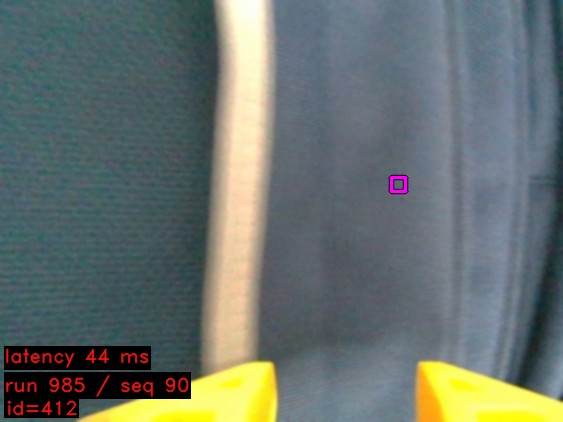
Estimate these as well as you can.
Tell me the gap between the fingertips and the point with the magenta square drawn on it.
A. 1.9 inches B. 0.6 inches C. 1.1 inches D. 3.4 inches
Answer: A
